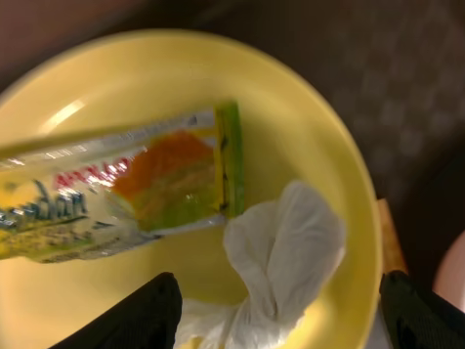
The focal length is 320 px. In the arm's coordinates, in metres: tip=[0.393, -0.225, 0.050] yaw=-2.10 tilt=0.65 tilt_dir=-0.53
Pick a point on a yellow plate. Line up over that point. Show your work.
Yellow plate: pixel (137, 77)
Going straight down, the gripper lands at: (275, 277)
Offset right in the image ≈ -0.067 m
Offset up in the image ≈ 0.091 m
Image right, in the arm's axes = (cos(yaw), sin(yaw)) = (cos(-2.10), sin(-2.10)) = (-0.505, -0.863)
Image up, in the arm's axes = (-sin(yaw), cos(yaw)) = (0.863, -0.505)
Move = offset right × image right + offset up × image up = -0.067 × (-0.505, -0.863) + 0.091 × (0.863, -0.505) = (0.112, 0.012) m
New position = tip + move = (0.393, -0.225) + (0.112, 0.012) = (0.505, -0.213) m
Length of the move = √(0.112² + 0.012²) = 0.113 m
Lined up to begin with (within 0.02 m)? 0.113 ≥ 0.02, so no
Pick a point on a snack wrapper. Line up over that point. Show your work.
Snack wrapper: pixel (76, 200)
Going straight down, the gripper lands at: (275, 277)
Offset right in the image ≈ -0.089 m
Offset up in the image ≈ 0.031 m
Image right, in the arm's axes = (cos(yaw), sin(yaw)) = (cos(-2.10), sin(-2.10)) = (-0.505, -0.863)
Image up, in the arm's axes = (-sin(yaw), cos(yaw)) = (0.863, -0.505)
Move = offset right × image right + offset up × image up = -0.089 × (-0.505, -0.863) + 0.031 × (0.863, -0.505) = (0.072, 0.061) m
New position = tip + move = (0.393, -0.225) + (0.072, 0.061) = (0.465, -0.164) m
Length of the move = √(0.072² + 0.061²) = 0.094 m
Lined up to begin with (within 0.02 m)? 0.094 ≥ 0.02, so no
